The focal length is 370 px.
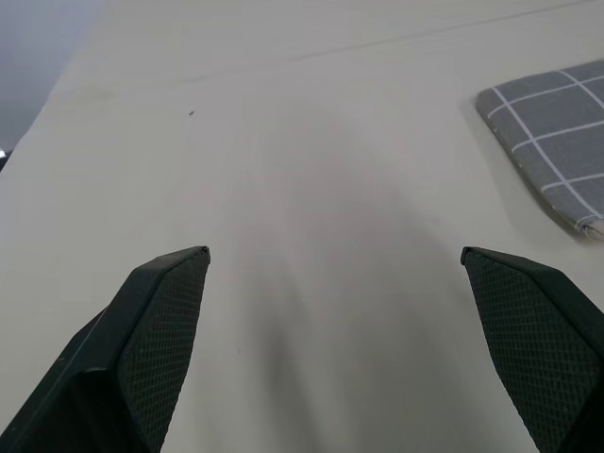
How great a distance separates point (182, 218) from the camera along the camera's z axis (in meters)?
0.205

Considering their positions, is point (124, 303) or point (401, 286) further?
point (401, 286)

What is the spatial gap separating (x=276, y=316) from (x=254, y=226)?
53mm

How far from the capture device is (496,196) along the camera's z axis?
0.187 meters

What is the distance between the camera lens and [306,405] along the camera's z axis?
135 mm

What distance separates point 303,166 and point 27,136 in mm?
245

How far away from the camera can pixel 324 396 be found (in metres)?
0.136

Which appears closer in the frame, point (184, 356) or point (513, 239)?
point (184, 356)

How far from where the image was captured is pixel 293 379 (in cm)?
14.2

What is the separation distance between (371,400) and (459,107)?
0.190m

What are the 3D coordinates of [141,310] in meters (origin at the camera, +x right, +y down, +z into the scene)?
(-0.028, 0.014, 0.064)

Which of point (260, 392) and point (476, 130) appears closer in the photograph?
point (260, 392)

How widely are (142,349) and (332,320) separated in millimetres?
101

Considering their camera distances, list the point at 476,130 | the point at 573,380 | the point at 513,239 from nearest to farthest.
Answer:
the point at 573,380 → the point at 513,239 → the point at 476,130

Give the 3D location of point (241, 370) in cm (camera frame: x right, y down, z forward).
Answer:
(-2.4, 5.6, 14.7)

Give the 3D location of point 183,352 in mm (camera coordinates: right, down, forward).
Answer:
(-26, 27, 82)

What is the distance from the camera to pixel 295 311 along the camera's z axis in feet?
0.524

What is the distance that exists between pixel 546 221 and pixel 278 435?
150mm

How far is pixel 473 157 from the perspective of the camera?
20.8cm

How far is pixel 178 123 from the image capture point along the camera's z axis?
0.274 m

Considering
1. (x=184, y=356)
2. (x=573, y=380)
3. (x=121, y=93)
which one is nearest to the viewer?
(x=573, y=380)

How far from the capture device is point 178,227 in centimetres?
20.1

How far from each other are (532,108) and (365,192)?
0.366 feet
